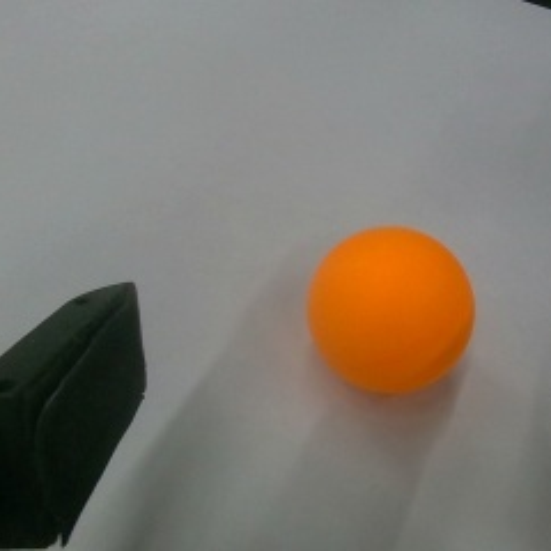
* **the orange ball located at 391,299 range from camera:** 10.5cm
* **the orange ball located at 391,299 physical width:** 3.7cm
